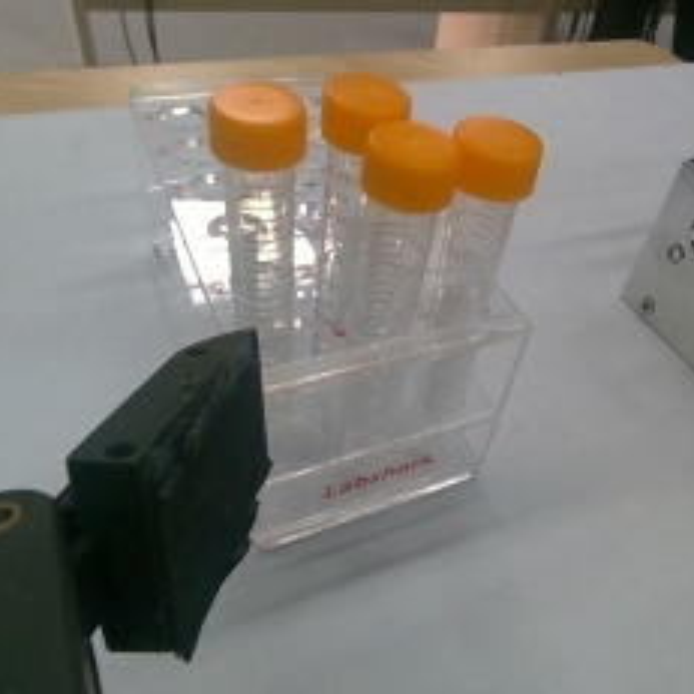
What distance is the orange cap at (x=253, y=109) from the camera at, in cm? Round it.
14 cm
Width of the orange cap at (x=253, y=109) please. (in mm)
20 mm
